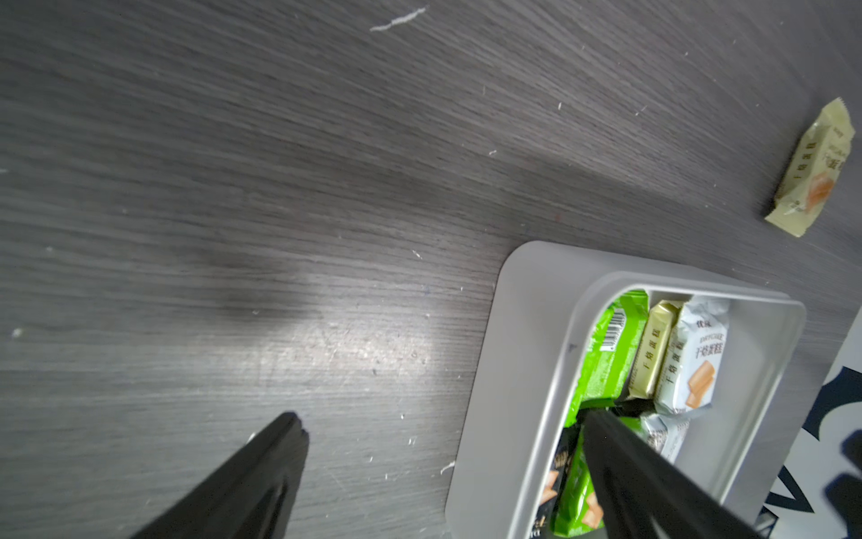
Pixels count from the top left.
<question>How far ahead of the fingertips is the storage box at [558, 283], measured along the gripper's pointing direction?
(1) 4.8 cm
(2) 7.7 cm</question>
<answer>(1)</answer>
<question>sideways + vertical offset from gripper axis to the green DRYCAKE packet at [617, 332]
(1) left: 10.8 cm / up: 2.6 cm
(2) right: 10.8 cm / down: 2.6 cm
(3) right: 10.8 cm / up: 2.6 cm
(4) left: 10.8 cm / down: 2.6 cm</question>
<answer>(2)</answer>
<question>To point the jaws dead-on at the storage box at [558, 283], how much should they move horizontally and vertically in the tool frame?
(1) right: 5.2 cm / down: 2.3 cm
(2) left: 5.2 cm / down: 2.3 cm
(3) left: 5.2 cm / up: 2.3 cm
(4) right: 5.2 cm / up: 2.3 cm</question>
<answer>(4)</answer>
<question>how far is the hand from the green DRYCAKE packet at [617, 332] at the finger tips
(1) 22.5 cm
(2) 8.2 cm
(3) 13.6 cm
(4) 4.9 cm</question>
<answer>(3)</answer>
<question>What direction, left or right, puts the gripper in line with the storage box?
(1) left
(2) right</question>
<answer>(2)</answer>
